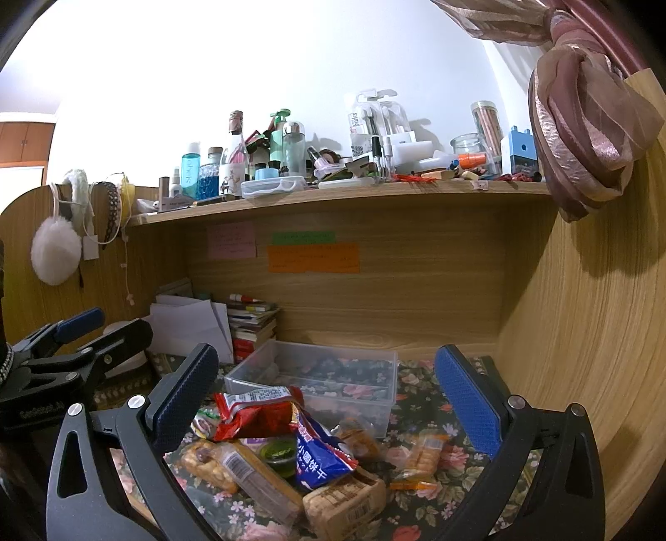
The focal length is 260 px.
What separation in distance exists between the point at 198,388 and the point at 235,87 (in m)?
0.738

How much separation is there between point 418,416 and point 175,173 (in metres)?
0.643

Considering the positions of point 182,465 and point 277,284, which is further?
point 277,284

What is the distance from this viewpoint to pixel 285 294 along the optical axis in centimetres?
58.0

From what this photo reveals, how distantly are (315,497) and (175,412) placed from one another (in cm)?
18.9

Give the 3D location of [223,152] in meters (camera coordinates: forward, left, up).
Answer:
(0.376, 0.174, 0.208)

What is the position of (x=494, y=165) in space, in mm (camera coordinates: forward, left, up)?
(279, -235, 154)

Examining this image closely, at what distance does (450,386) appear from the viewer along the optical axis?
89mm

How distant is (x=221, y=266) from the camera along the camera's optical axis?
613 mm

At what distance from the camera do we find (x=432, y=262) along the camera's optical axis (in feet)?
1.580

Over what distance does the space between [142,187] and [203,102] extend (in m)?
0.325

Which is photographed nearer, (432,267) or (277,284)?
(432,267)

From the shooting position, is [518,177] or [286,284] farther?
[286,284]

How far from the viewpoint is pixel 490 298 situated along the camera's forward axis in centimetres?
45.7

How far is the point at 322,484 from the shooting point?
18.4cm

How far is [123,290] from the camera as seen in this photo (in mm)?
424

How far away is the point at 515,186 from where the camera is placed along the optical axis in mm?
233

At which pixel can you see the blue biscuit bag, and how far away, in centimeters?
(320,453), 19.5 centimeters
